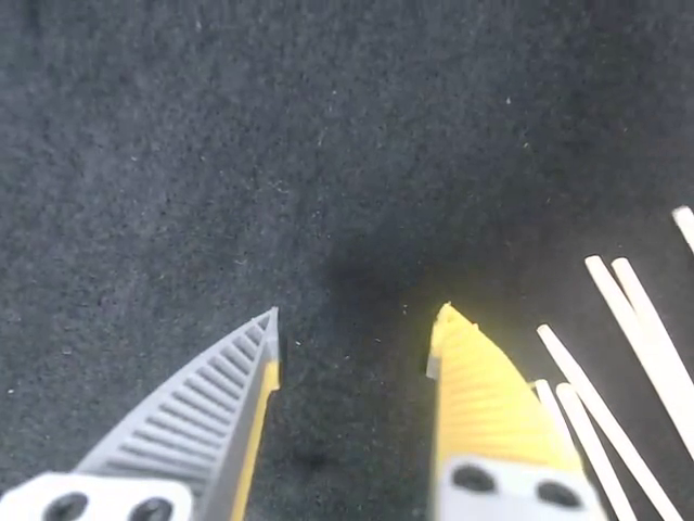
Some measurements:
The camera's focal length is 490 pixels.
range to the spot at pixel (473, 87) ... 13.4 cm
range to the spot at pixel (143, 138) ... 13.1 cm
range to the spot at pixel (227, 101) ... 13.0 cm
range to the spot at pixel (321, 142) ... 13.5 cm
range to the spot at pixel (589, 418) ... 16.8 cm
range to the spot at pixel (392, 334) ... 15.3 cm
